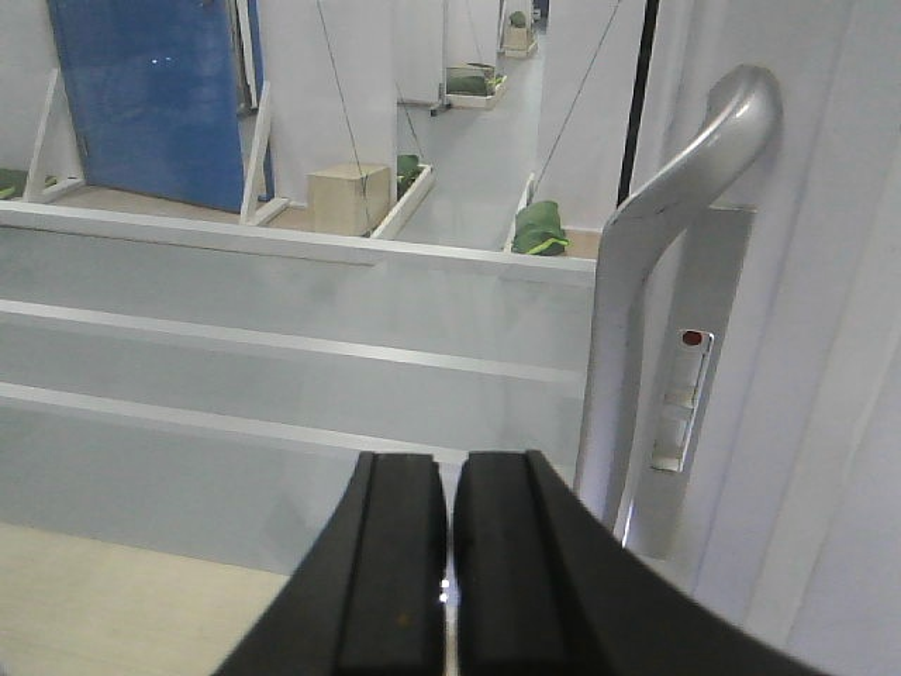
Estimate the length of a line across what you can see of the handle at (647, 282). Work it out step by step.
Actual size ≈ 18.2 cm
Endpoints: (578, 453), (736, 67)
Size in pixels = √((736 - 578)² + (453 - 67)²) = 417 px
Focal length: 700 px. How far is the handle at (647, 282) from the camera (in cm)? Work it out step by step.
Distance from the camera = focal length × actual size / size in pixels = 700 × 18.2 / 417 = 30.6 cm
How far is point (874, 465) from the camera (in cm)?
35.4
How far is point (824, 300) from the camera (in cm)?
31.6
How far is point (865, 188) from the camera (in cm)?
29.2
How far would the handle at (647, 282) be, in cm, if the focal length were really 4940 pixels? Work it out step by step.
Distance from the camera = focal length × actual size / size in pixels = 4940 × 18.2 / 417 = 215.6 cm
